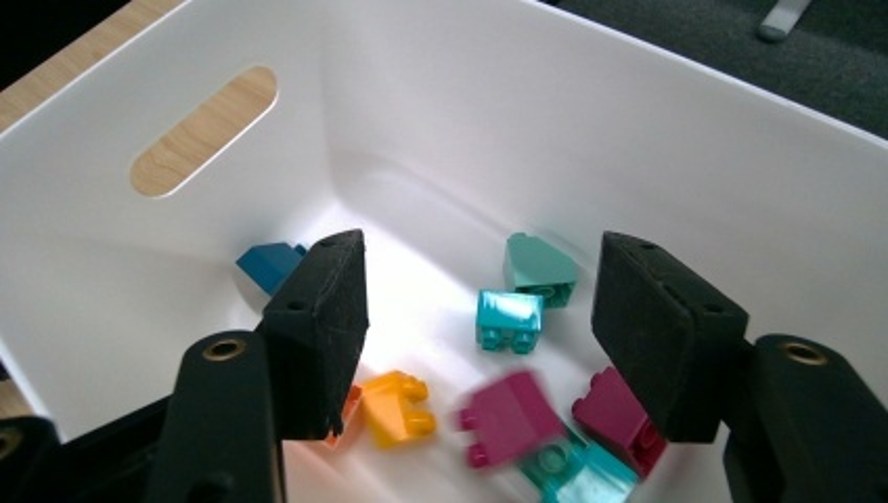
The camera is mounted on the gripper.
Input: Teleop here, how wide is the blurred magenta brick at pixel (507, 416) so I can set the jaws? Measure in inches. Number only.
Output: 1.4
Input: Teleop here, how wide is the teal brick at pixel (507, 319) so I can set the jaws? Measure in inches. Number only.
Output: 1.2
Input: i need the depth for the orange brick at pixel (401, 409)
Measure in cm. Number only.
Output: 20.7
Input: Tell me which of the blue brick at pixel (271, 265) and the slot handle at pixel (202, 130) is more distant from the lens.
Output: slot handle
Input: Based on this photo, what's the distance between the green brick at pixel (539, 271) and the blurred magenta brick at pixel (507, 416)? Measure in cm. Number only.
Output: 7.2
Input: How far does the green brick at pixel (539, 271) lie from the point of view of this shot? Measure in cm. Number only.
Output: 22.8
